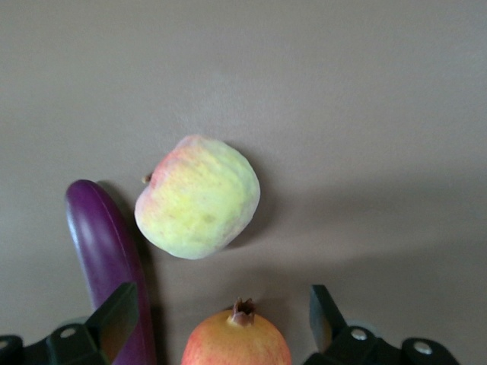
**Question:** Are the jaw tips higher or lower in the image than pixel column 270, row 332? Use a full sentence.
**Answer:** In the image, the jaw tips appear higher than pixel column 270, row 332.

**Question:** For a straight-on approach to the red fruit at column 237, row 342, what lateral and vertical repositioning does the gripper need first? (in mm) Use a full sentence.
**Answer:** For a straight-on approach to the red fruit at column 237, row 342, shift the end effector 6 millimetres to the right and 39 millimetres down.

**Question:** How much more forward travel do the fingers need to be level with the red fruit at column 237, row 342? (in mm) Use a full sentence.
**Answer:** Only counting the approach direction, the red fruit at column 237, row 342 is forward of the fingertip plane by 11 millimetres.

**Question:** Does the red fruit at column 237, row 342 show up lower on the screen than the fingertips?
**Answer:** Yes.

